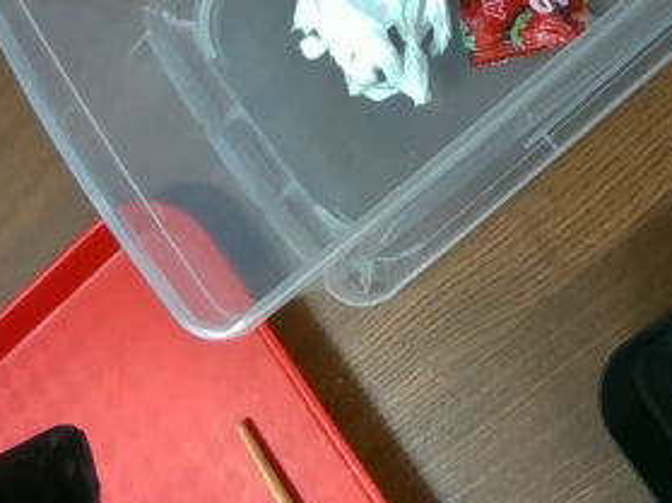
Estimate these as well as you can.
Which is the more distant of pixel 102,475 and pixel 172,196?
pixel 102,475

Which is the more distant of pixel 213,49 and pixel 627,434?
pixel 213,49

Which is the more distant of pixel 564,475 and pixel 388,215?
pixel 564,475

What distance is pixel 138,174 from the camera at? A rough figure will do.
about 30 cm

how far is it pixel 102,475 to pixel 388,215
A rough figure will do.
about 26 cm

